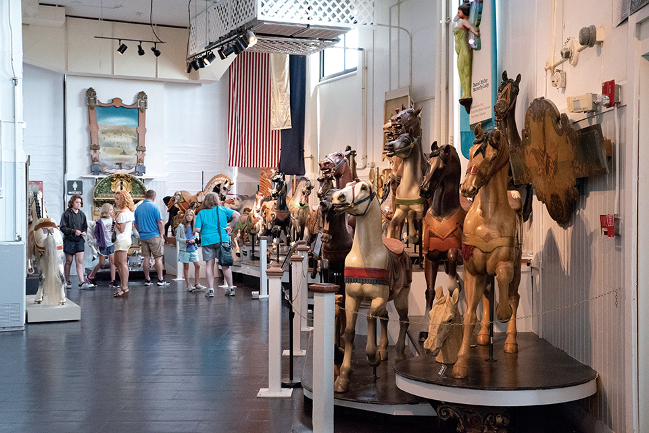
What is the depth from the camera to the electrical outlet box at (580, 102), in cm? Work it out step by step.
Edge pixels: (566, 101), (597, 97)
Actual size across the line of sight ≈ 20.1 cm
Size in the image = √((597 - 566)² + (101 - 97)²) = 31 px
Focal length ≈ 680 px
Depth = focal length · actual size / size in the image = 680 · 20.1 / 31 = 440.9 cm
